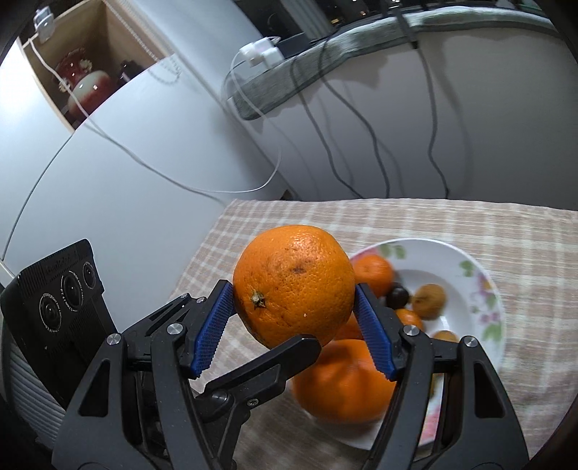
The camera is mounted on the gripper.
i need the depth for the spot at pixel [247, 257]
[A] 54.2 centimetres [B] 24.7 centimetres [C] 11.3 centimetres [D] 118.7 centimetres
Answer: [C]
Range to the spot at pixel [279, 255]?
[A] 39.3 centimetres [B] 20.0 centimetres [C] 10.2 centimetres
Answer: [C]
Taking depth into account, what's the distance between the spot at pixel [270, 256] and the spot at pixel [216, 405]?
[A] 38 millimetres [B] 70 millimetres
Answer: [B]
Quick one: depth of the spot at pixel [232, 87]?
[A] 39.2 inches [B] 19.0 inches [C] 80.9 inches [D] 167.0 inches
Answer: [B]
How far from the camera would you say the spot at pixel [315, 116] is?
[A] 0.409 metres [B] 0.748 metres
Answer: [A]
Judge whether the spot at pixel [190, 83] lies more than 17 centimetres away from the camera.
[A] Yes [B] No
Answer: [A]
